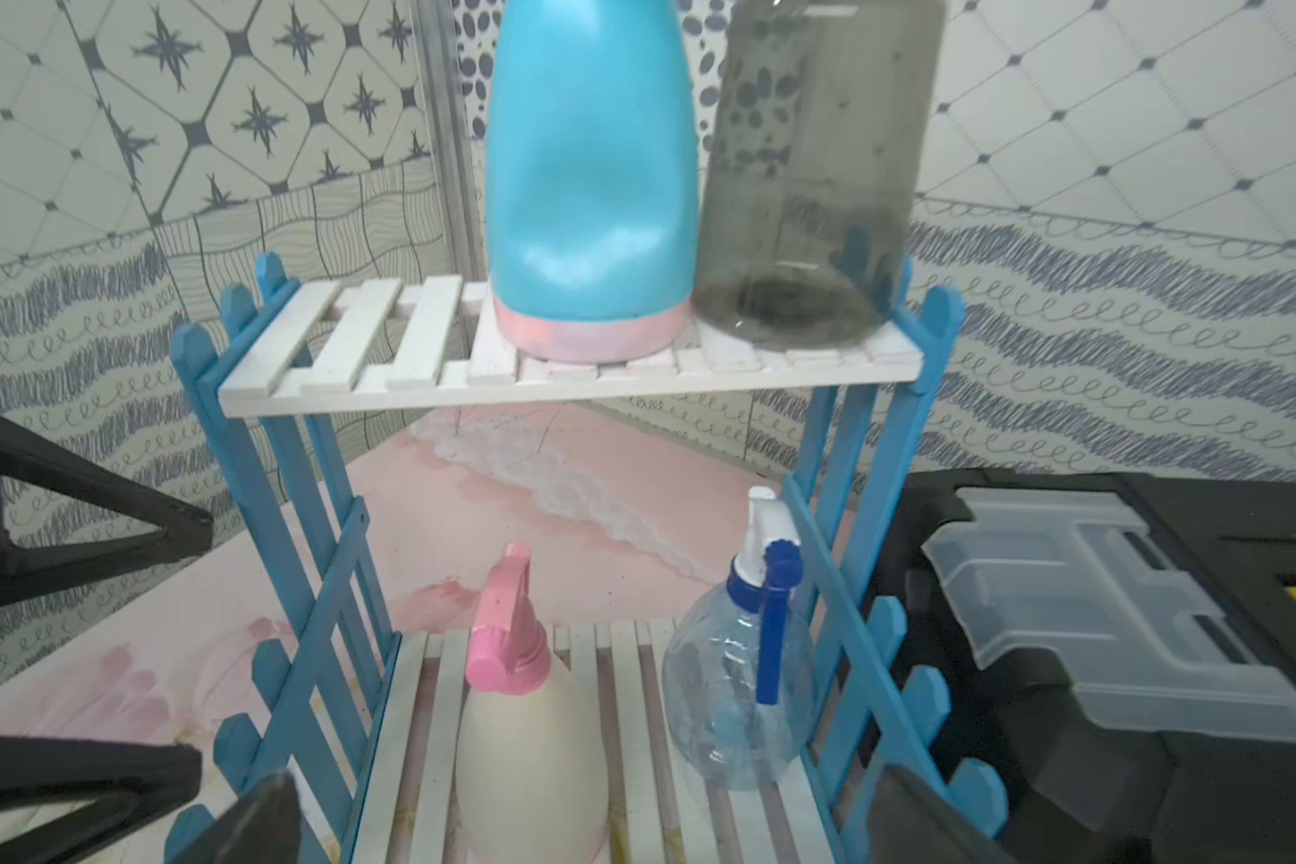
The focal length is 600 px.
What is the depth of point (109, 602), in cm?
56.1
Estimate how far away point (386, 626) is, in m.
0.442
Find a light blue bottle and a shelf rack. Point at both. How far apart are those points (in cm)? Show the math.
Light blue bottle: at (588, 144), depth ~ 19.6 cm
Shelf rack: at (266, 382), depth ~ 22.9 cm
Gap across the image ~ 14.0 cm
Depth gap = 22.9 - 19.6 = 3.3 cm
Total distance = sqrt(gap across the image**2 + depth gap**2) = sqrt(14.0**2 + 3.3**2) = 14.4 cm
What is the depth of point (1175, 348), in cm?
41.1
